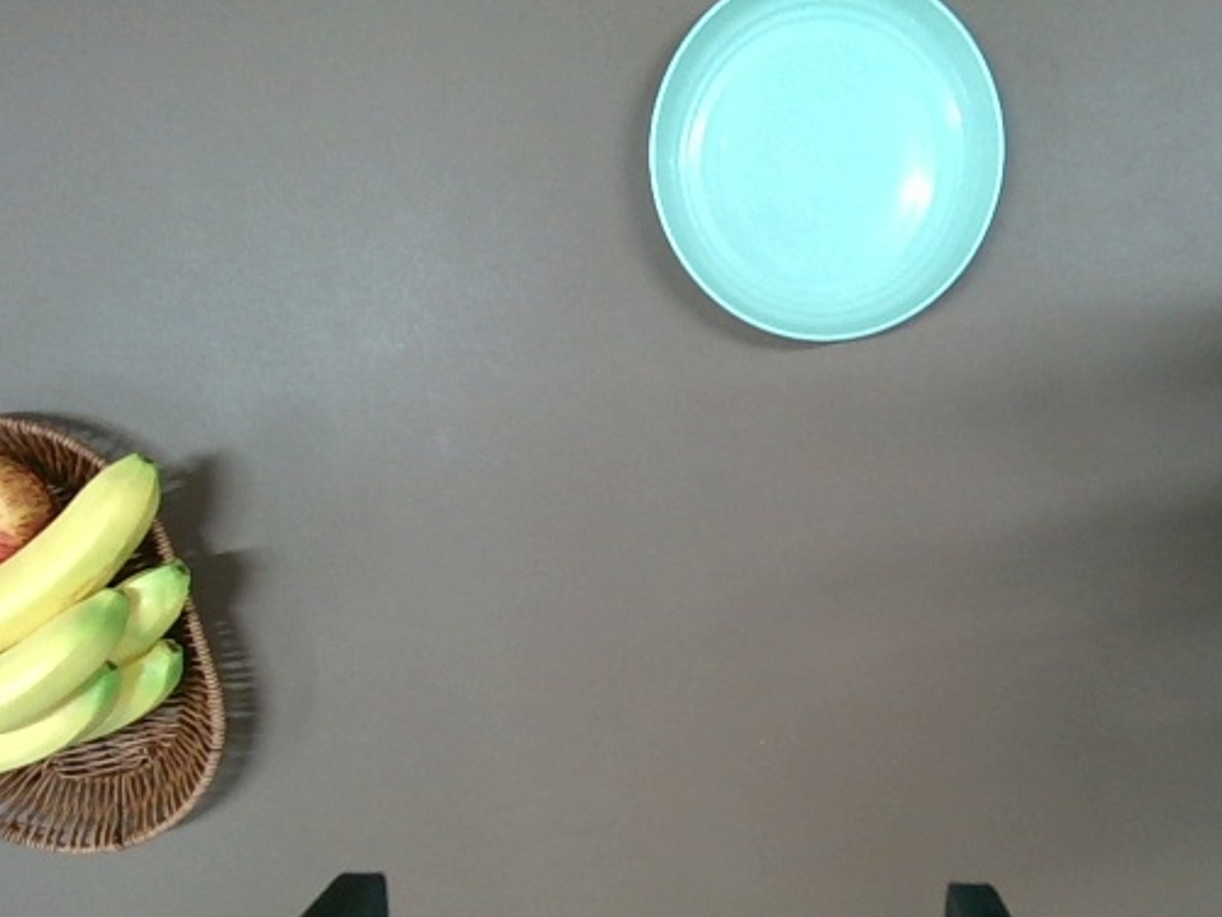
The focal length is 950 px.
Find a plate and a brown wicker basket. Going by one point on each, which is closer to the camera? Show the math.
Plate: pixel (825, 130), depth: about 54.1 cm
Brown wicker basket: pixel (120, 788), depth: about 61.0 cm
Depths: 54.1 < 61.0
Closer: plate
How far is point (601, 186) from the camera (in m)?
0.546
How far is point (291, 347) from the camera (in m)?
0.561
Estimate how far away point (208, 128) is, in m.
0.531
